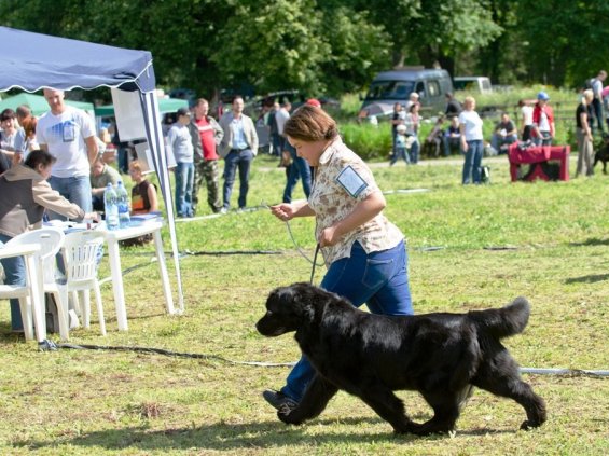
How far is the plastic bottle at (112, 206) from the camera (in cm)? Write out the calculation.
Edges: (108, 182), (113, 229)
True span ≈ 39.2 cm
Span in pixels = sqrt((113 - 108)^2 + (229 - 182)^2) = 47 px
Focal length ≈ 1110 px
Depth = focal length * true span / span in pixels = 1110 * 39.2 / 47 = 925.8 cm
